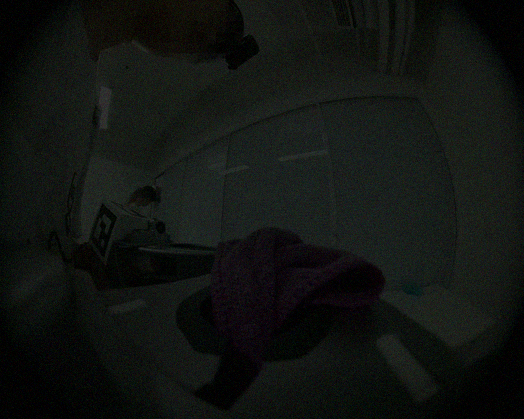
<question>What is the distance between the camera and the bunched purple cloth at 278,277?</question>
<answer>I'd estimate 0.2 ft.</answer>
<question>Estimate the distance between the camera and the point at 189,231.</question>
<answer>Roughly 5.5 ft.</answer>
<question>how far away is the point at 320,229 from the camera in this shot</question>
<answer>2.9 ft or so.</answer>
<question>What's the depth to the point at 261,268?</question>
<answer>The camera is 0.2 ft from the point at 261,268.</answer>
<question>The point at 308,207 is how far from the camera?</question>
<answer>It's about 3.1 ft away.</answer>
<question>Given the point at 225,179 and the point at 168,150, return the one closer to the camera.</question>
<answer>The point at 225,179 is in front.</answer>
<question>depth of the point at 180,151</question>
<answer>7.2 ft or so.</answer>
